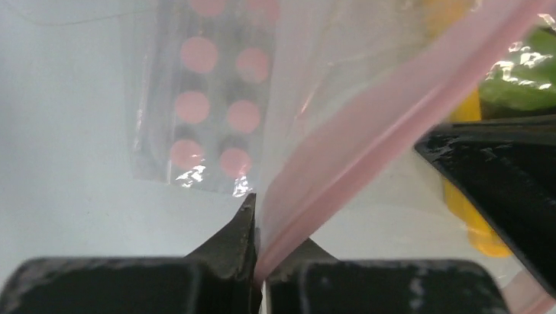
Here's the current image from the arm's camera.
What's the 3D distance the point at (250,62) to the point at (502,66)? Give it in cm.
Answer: 18
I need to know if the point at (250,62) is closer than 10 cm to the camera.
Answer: No.
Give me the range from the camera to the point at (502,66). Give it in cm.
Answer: 24
